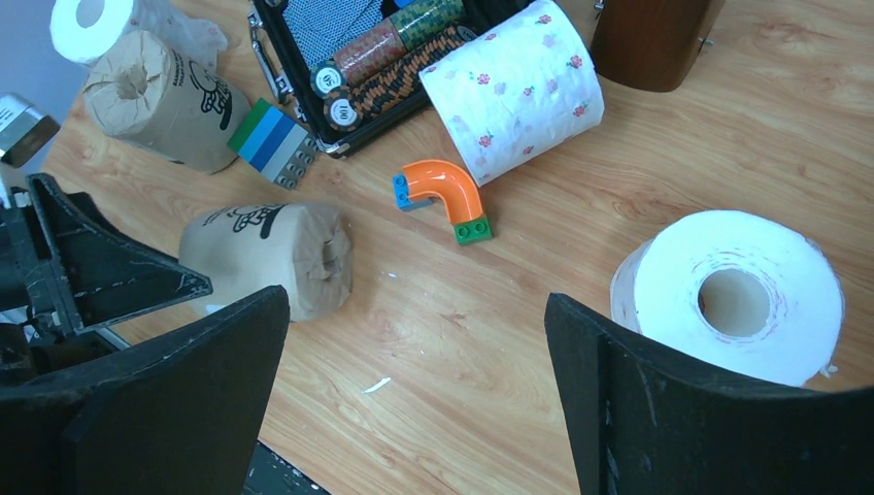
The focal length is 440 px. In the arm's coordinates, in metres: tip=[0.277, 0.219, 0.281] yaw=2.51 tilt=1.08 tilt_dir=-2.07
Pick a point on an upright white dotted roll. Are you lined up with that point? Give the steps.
Upright white dotted roll: at (733, 299)
Where the gripper would land if lowered straight down: (500, 317)
Offset right in the image ≈ 0.152 m
Offset up in the image ≈ 0.005 m
Image right, in the arm's axes = (cos(yaw), sin(yaw)) = (cos(2.51), sin(2.51)) = (-0.807, 0.590)
Image up, in the arm's axes = (-sin(yaw), cos(yaw)) = (-0.590, -0.807)
Move = offset right · image right + offset up · image up = 0.152 · (-0.807, 0.590) + 0.005 · (-0.590, -0.807) = (-0.126, 0.086) m
New position = tip + move = (0.277, 0.219) + (-0.126, 0.086) = (0.151, 0.305) m
Distance to move = √((-0.126)² + 0.086²) = 0.153 m
Lined up (within 0.02 m)? 0.153 ≥ 0.02, so no
